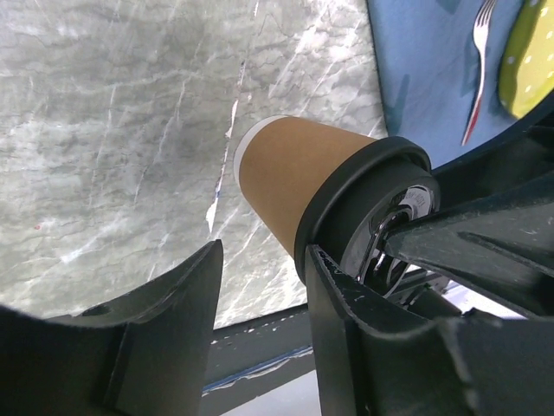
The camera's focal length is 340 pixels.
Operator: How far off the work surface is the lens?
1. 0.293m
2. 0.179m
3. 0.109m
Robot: 2.
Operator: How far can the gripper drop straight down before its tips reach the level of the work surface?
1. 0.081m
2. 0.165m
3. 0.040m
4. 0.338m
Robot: 1.
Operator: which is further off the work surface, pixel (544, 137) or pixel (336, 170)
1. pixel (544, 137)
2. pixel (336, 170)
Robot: 1.
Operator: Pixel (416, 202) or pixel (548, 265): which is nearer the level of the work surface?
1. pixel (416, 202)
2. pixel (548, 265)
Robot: 1.
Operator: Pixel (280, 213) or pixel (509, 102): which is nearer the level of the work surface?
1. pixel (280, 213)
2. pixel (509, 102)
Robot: 2.
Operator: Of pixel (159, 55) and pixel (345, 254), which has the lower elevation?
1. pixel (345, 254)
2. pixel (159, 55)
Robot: 2.
